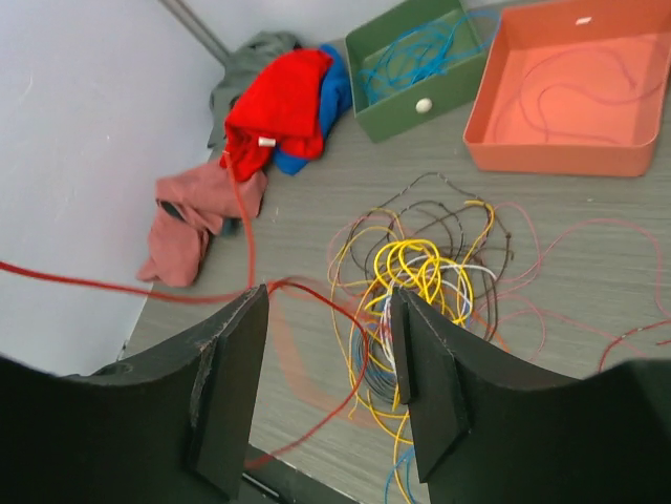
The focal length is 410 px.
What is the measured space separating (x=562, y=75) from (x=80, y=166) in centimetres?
75.9

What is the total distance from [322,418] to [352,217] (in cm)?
26.9

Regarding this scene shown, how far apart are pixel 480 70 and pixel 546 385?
540 mm

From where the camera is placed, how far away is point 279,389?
0.54 m

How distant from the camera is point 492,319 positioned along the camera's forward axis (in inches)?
17.15

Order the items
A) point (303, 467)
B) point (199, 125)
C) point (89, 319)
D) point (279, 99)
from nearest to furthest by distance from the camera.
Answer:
point (303, 467) < point (279, 99) < point (89, 319) < point (199, 125)

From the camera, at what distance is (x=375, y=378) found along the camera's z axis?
472 mm

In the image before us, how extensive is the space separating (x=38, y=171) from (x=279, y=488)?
0.61 meters

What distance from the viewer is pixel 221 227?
2.221ft

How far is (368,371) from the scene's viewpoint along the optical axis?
18.90 inches

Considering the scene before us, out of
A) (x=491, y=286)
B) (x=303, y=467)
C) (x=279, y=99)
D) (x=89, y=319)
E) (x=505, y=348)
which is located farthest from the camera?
(x=89, y=319)

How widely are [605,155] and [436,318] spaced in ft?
1.29

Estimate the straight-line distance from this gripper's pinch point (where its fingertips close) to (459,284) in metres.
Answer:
0.35

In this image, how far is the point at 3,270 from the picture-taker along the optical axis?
0.64 metres

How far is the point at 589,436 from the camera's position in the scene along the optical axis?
0.139 feet

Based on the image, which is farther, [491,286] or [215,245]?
[215,245]

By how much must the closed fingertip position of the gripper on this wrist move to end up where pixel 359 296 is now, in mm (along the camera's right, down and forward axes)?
(31, 40, 383)

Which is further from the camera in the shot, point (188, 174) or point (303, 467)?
point (188, 174)

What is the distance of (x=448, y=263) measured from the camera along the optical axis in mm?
485

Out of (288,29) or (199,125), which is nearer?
(288,29)

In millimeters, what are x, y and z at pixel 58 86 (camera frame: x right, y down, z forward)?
(-459, -271, 668)

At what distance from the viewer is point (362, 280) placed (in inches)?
21.20

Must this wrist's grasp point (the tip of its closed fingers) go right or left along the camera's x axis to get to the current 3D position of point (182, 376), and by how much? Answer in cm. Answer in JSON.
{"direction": "left", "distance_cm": 2.4}

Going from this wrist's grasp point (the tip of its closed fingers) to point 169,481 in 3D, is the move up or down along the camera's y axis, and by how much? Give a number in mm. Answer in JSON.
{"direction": "down", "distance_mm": 22}

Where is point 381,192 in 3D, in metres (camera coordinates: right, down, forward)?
(0.062, -0.083, 0.580)

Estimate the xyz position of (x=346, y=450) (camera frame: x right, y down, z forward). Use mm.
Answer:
(11, 226, 463)

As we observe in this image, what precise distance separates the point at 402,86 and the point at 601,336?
44.1cm
